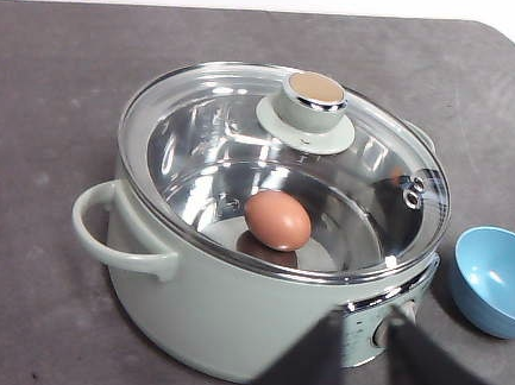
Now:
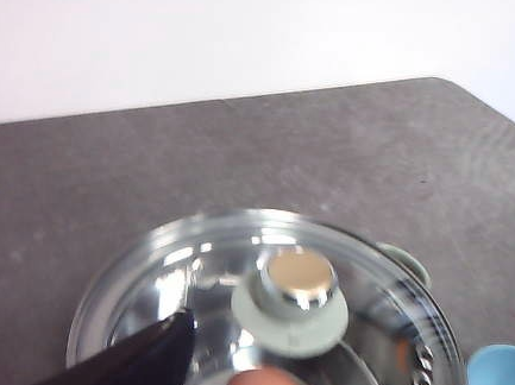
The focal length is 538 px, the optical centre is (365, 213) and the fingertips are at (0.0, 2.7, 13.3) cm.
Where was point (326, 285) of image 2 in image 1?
[337, 102]
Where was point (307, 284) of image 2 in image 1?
[321, 98]
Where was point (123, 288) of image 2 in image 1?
[166, 103]
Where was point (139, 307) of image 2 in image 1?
[180, 130]
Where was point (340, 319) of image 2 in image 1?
[346, 137]
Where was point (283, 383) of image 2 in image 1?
[295, 206]
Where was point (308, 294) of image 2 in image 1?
[321, 102]
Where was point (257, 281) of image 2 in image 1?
[280, 93]
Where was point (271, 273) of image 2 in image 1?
[292, 83]
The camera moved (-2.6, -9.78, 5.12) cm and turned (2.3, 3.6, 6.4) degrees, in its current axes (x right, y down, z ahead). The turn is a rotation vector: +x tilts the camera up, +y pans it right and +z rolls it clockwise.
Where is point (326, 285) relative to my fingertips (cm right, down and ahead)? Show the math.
In image 1: (337, 102)
Lens distortion: small
Without the rotation = (337, 102) rotated by (-2.3, -3.6, -6.4) degrees = (292, 129)
Disparity in y = 129 - 285 = -156 px
Pixels from centre = 129 - 213 = -84 px
Depth = (focal length * move down - pixels from centre * move ahead) / disparity = (538 * (-9.78) - (-84) * 5.12) / (-156) = (-5261.64 - (-430.08)) / (-156) = -4831.56 / (-156) = 31.0 cm
Right of the camera = (x - centre x) * depth / focal length = (326 - 365) * 31.0 / 538 = -2.2 cm
Down from the camera = (y - centre y) * depth / focal length = (285 - 213) * 31.0 / 538 = 4.1 cm
Offset = (right, down, depth) - fingertips = (-2.2, 4.1, 31.0) - (0.0, 2.7, 13.3) = (-2.2, 1.4, 17.7) cm
Between the fingers? no
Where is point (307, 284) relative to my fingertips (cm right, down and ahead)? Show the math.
In image 1: (321, 98)
Lens distortion: small
Without the rotation = (321, 98) rotated by (-2.3, -3.6, -6.4) degrees = (276, 127)
Disparity in y = 127 - 284 = -157 px
Pixels from centre = 127 - 213 = -86 px
Depth = (focal length * move down - pixels from centre * move ahead) / disparity = (538 * (-9.78) - (-86) * 5.12) / (-157) = (-5261.64 - (-440.32)) / (-157) = -4821.32 / (-157) = 30.7 cm
Right of the camera = (x - centre x) * depth / focal length = (307 - 365) * 30.7 / 538 = -3.3 cm
Down from the camera = (y - centre y) * depth / focal length = (284 - 213) * 30.7 / 538 = 4.1 cm
Offset = (right, down, depth) - fingertips = (-3.3, 4.1, 30.7) - (0.0, 2.7, 13.3) = (-3.3, 1.4, 17.4) cm
Between the fingers? no
